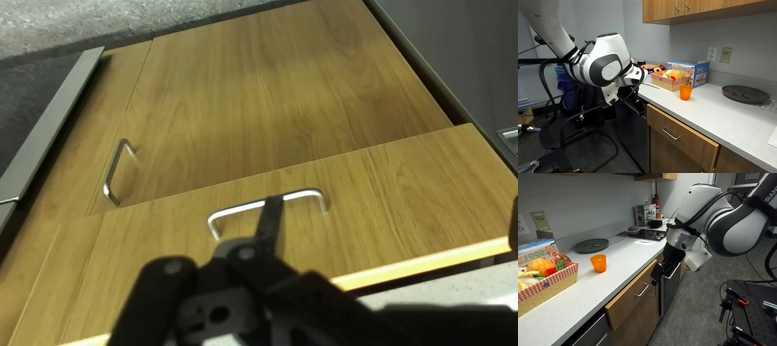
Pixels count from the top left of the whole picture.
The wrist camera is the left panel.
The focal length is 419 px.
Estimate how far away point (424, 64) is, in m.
0.587
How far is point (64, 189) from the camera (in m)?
0.532
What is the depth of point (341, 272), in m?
0.319
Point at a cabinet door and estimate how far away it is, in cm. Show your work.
Position in the image: (278, 90)
Edges: (122, 127), (403, 58)
Size in pixels = sqrt((403 - 122)^2 + (127 - 58)^2) = 289 px
Actual size: about 42.8 cm
Distance from the camera = focal length * actual size / size in pixels = 419 * 42.8 / 289 = 62.1 cm
